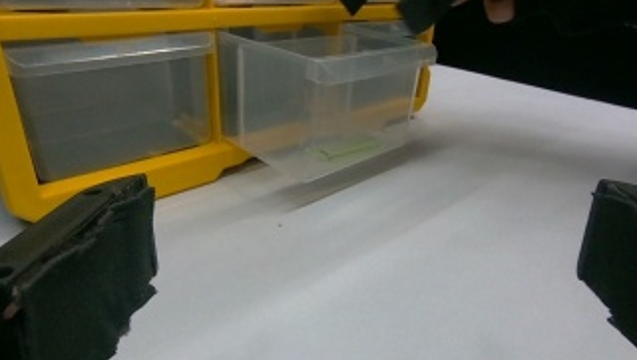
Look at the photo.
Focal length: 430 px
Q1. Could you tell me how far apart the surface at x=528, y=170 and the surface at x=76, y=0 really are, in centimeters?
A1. 35.3 cm.

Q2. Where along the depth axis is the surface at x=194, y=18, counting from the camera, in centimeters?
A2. 27.5 cm.

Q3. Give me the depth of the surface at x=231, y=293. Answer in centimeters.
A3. 21.8 cm.

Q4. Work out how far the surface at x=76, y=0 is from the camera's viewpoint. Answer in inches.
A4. 9.2 in.

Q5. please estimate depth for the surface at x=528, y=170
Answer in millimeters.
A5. 371 mm.

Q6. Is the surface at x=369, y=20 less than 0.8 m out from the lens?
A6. Yes.

